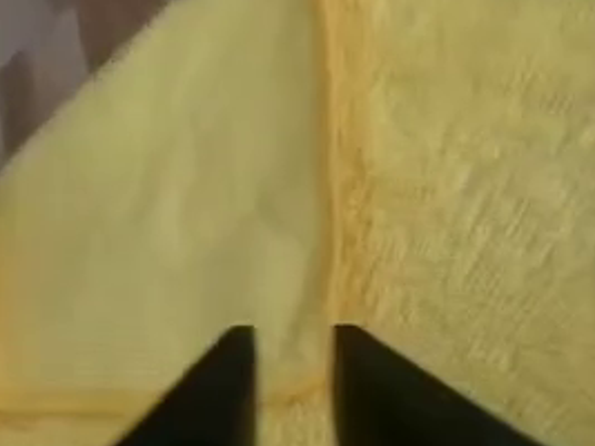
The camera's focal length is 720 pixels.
How far is the spot at column 315, row 85 from me, looking through this camera?
1: 0.191 meters
2: 0.288 meters
3: 0.435 meters
=> 1
what is distance of the spot at column 529, row 12 to the camera
1: 0.336 meters
2: 1.352 meters
3: 0.168 meters
4: 0.674 meters
=> 3
What's the z-distance of the spot at column 518, row 219 from the camera?
1: 0.155 meters
2: 0.081 meters
=> 1
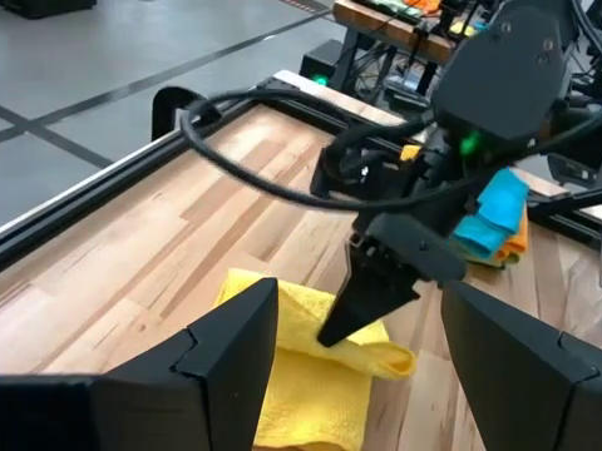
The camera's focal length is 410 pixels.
How far is the spot at column 522, row 322 from me, looking through this camera?
1: 0.042 meters
2: 0.013 meters
3: 0.074 meters
4: 0.024 meters
=> 3
what is distance of the spot at column 573, row 315 to the camera
1: 0.280 meters
2: 0.489 meters
=> 2
What's the z-distance of the spot at column 105, row 135 from the camera?
1: 3.684 meters
2: 2.112 meters
=> 2
